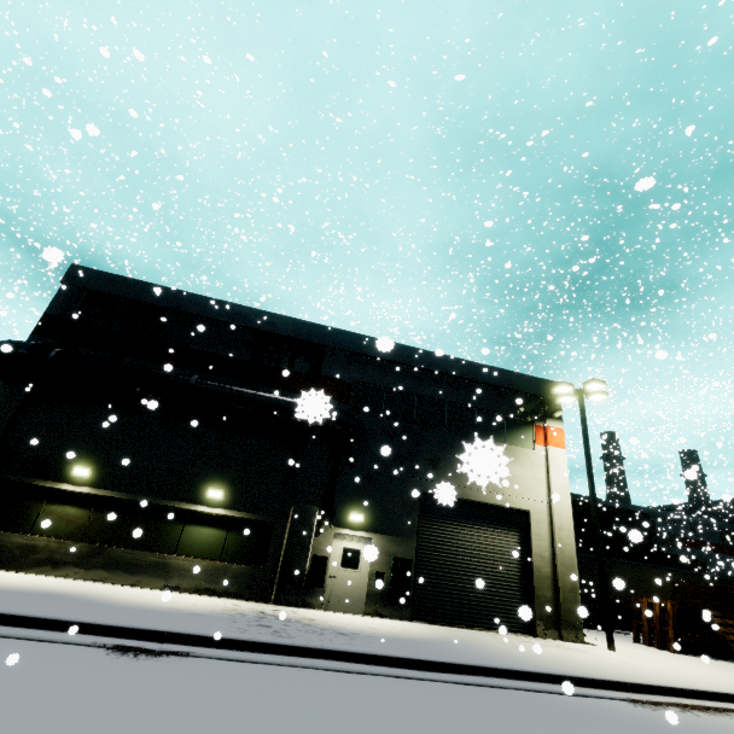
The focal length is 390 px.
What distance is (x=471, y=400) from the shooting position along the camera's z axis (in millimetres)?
18272

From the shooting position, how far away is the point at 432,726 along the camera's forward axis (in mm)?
5448

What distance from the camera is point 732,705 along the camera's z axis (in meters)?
8.88

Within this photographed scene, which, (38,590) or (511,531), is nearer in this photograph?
(38,590)

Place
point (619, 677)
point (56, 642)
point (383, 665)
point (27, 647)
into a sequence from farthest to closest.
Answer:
point (619, 677), point (383, 665), point (56, 642), point (27, 647)

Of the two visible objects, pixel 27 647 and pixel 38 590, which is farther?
pixel 38 590

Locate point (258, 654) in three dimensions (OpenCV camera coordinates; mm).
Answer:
(-2011, 5417, 7379)

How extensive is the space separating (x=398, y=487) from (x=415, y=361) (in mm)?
5729

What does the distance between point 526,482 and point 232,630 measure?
1347cm

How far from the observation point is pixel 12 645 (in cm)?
625

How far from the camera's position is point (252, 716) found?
4.95 m

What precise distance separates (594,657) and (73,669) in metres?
13.1

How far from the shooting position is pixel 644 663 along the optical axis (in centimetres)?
1170

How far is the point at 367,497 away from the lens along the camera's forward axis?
15.4m

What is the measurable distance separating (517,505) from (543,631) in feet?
15.0

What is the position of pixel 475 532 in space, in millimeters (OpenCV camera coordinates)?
(4524, 6926, 16087)

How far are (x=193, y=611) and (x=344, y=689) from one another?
4.96 meters

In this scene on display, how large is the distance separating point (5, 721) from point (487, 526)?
15.4 m

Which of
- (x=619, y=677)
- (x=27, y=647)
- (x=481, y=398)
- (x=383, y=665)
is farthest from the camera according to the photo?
(x=481, y=398)

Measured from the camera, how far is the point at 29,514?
12899mm

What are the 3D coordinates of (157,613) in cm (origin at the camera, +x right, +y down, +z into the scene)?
(-457, 543, 864)

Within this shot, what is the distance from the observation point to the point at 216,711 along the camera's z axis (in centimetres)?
494
